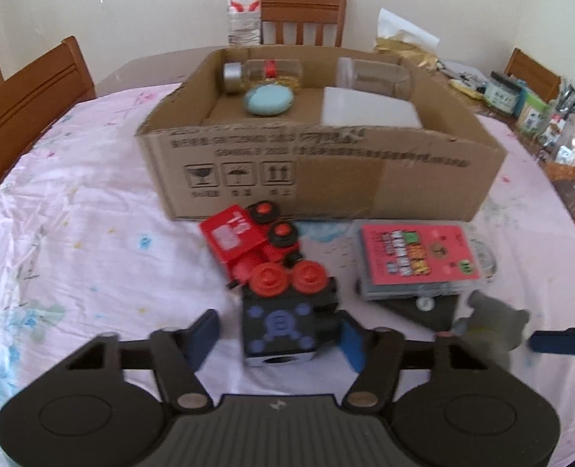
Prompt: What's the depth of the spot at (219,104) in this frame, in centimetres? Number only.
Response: 30.9

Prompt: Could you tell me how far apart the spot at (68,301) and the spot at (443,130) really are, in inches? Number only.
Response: 13.9

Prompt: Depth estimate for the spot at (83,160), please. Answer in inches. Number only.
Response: 10.1

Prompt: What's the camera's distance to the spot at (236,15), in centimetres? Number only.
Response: 39.5

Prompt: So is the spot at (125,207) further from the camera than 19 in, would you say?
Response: no

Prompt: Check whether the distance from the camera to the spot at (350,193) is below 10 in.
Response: yes

